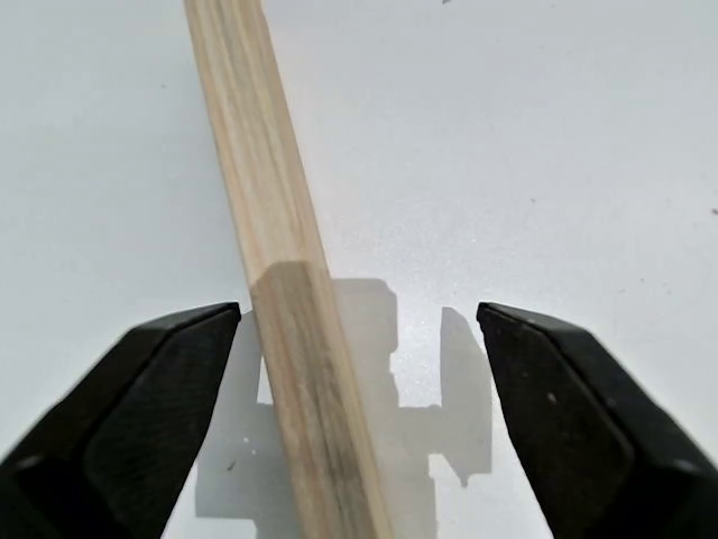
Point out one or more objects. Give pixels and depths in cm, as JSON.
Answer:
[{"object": "loose leg", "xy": [270, 224], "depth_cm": 9.8}]

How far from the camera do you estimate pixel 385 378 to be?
0.118 m

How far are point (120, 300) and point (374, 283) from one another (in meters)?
0.094

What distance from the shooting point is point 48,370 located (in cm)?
12.5

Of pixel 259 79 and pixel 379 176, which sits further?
pixel 379 176

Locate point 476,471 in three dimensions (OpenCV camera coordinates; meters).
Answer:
(0.039, 0.059, 0.112)

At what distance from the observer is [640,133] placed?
129 millimetres

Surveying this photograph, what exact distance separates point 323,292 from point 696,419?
135 millimetres

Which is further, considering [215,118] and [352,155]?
[352,155]

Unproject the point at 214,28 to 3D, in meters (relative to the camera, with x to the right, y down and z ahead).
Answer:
(-0.046, -0.083, 0.108)

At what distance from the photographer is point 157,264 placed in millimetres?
127

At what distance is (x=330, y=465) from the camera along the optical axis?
0.280 feet

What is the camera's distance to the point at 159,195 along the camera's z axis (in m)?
0.130

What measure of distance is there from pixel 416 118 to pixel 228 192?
0.252 feet

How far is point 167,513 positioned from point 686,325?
0.166 metres

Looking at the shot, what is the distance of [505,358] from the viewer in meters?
0.087

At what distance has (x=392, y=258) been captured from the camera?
0.125 meters
